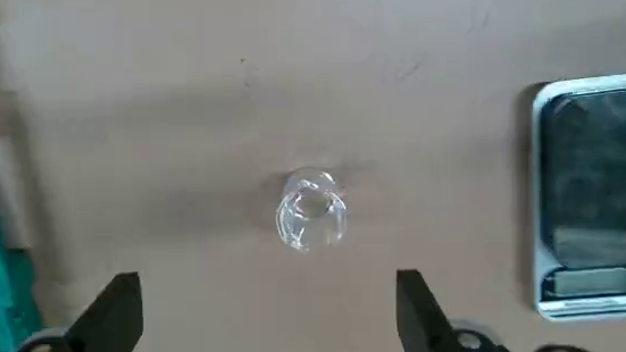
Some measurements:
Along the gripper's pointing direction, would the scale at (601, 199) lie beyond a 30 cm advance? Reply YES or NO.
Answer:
NO
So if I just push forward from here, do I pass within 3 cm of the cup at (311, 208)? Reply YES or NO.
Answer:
NO
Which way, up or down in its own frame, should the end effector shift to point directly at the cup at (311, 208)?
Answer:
down
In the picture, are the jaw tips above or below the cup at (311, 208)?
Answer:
below
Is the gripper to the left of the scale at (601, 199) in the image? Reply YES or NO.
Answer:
YES
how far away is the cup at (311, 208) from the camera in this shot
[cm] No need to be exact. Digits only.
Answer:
37
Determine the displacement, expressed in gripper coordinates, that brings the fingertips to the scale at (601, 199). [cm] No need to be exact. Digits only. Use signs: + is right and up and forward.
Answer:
[24, -3, 18]
